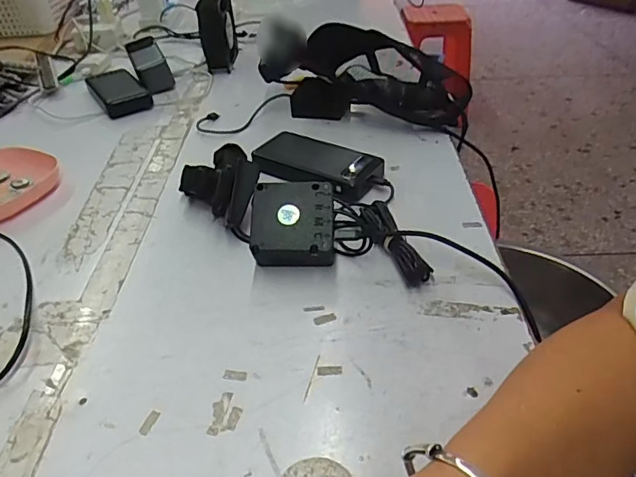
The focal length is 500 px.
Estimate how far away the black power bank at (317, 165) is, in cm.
61.4
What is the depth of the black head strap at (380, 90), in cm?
73.9
